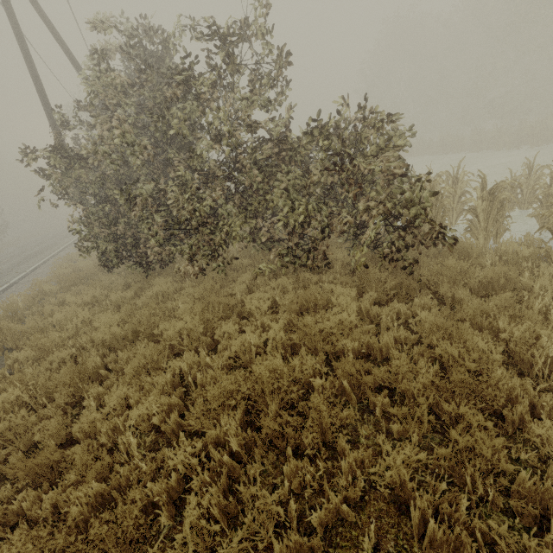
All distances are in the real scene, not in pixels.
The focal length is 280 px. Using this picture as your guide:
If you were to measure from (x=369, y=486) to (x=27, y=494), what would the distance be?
3736 mm

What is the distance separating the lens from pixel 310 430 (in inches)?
117

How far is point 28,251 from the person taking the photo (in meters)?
22.2

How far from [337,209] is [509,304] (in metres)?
3.90

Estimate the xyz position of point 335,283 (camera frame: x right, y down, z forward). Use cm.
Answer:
(123, 15, 576)

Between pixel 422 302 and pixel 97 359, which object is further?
pixel 97 359

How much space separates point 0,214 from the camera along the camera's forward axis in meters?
31.3

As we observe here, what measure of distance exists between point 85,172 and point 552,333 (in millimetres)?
10258

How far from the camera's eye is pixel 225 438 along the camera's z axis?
10.3 feet

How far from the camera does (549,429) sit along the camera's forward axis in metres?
2.45

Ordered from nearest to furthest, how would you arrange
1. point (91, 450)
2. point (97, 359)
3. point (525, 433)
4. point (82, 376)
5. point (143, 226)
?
1. point (525, 433)
2. point (91, 450)
3. point (82, 376)
4. point (97, 359)
5. point (143, 226)

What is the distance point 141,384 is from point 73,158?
646 centimetres

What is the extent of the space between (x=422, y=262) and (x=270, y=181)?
3891mm

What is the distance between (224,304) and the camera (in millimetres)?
6062

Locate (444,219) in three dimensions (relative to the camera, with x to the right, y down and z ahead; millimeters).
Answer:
(4119, -1387, 6777)

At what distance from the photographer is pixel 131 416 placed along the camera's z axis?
11.9ft

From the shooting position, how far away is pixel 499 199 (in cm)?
589

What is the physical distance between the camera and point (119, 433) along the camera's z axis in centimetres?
374

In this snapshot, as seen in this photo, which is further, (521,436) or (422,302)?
(422,302)

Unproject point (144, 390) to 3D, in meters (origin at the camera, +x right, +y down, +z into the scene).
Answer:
(-1.96, 1.69, 4.11)

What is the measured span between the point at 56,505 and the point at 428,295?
607 centimetres

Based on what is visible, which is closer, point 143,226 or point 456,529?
point 456,529

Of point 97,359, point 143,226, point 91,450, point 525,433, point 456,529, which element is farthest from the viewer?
point 143,226
